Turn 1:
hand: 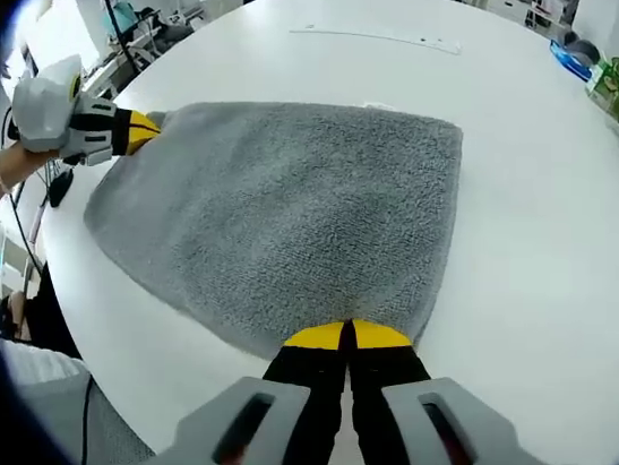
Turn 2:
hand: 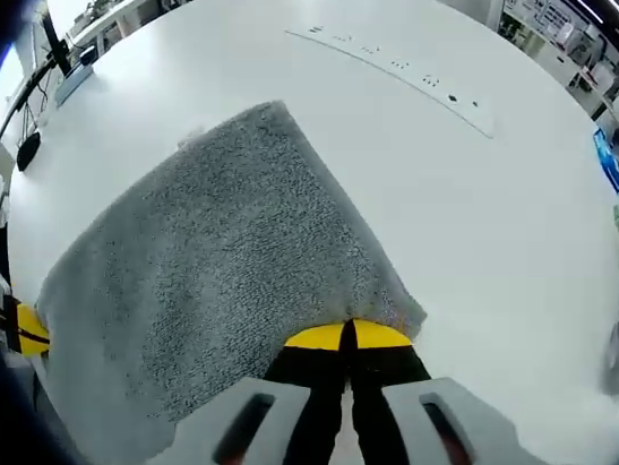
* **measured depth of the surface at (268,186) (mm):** 129
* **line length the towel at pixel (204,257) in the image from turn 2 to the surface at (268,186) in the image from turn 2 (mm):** 52
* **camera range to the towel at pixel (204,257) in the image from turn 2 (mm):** 118
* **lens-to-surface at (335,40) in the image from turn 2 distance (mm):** 226
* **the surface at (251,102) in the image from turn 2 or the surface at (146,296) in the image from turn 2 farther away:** surface at (251,102) in the image from turn 2
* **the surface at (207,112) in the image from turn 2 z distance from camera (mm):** 177
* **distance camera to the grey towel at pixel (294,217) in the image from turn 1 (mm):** 129
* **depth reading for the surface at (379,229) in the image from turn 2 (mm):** 143
